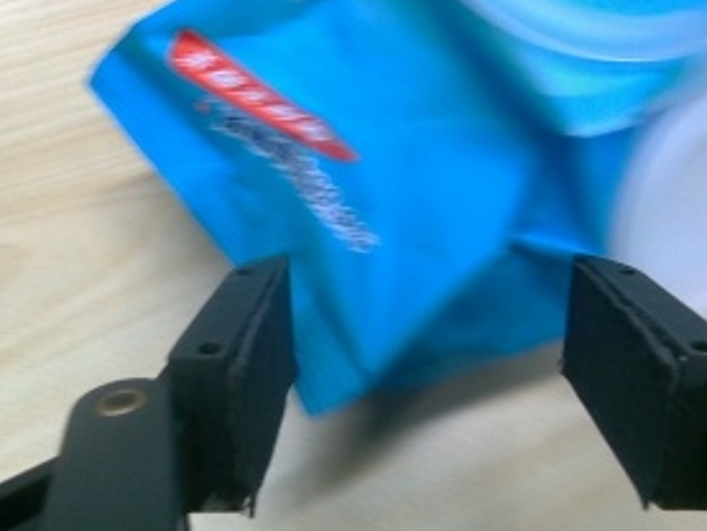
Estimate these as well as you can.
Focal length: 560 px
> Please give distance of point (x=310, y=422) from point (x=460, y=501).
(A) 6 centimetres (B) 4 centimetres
B
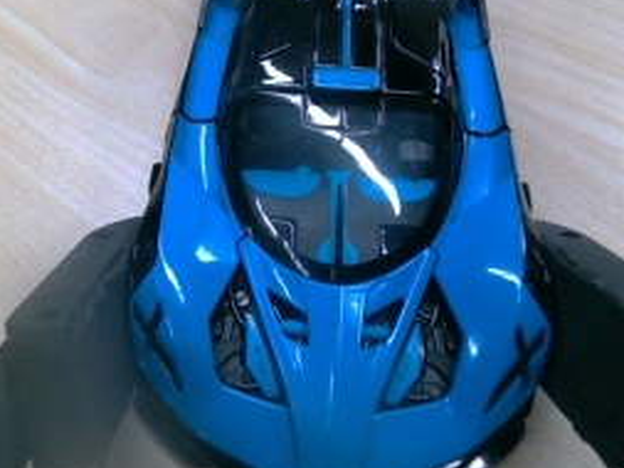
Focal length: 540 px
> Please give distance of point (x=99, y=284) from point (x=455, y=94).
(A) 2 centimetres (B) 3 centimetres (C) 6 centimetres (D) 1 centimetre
C
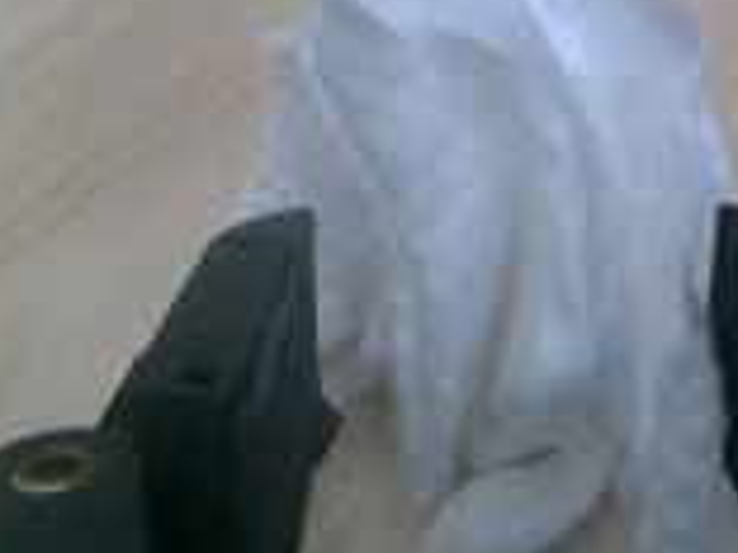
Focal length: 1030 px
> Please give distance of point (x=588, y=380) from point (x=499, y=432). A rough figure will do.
1 centimetre
